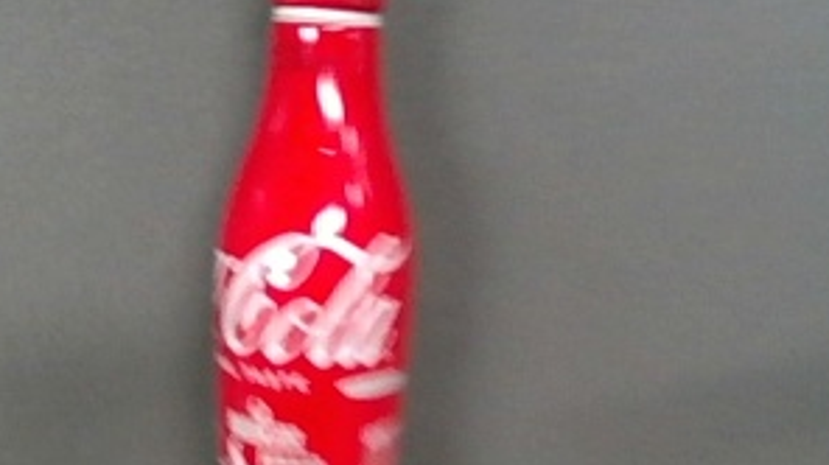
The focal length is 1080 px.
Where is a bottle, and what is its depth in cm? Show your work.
Pixel: (317, 247)
Endpoints: (215, 290), (411, 297)
Apparent size = √((411 - 215)² + (297 - 290)²) = 196 px
Real size ≈ 4.9 cm
Depth = focal length · real size / apparent size = 1080 · 4.9 / 196 = 27.0 cm
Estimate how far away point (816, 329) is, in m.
0.316
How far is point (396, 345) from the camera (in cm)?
27.6
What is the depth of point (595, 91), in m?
0.295
